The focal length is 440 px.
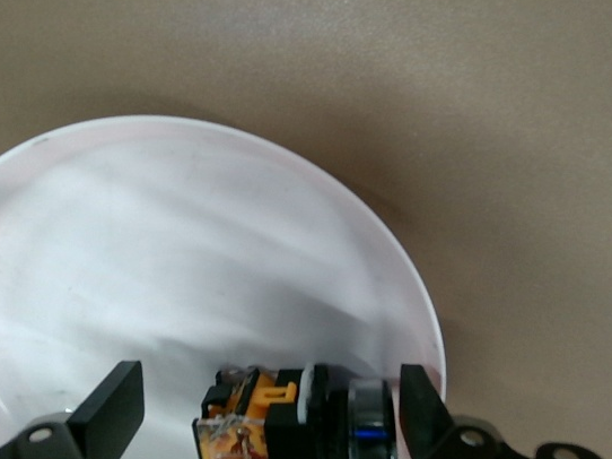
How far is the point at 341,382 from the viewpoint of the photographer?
159 millimetres

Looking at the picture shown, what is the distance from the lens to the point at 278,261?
0.489ft

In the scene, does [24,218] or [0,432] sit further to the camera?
[0,432]

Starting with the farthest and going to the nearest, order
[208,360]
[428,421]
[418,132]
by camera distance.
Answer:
[208,360] > [418,132] > [428,421]

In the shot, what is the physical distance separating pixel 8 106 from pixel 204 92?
0.223ft

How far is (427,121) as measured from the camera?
138mm

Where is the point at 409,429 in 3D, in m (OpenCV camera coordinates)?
(0.032, 0.061, 0.136)

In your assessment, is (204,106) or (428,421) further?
(204,106)

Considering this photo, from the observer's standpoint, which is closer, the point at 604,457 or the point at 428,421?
the point at 428,421

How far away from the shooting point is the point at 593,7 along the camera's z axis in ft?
0.413

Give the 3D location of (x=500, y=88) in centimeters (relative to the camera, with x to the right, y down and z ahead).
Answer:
(6.0, -4.4, 13.4)

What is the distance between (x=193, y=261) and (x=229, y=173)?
0.114 feet

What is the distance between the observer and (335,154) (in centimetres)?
14.3

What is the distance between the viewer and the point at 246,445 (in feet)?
0.464

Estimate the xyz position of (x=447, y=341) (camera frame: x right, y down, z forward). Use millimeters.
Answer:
(51, 41, 159)

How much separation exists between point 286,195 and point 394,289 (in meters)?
0.047

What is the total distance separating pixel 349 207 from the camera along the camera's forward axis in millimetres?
135

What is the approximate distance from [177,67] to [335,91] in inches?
2.01

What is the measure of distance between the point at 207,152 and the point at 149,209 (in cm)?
2.9

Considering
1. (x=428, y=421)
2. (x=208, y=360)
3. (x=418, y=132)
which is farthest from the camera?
(x=208, y=360)

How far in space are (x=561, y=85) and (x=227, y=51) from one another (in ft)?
0.341

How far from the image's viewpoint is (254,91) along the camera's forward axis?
138 millimetres

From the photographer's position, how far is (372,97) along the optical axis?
5.38 inches
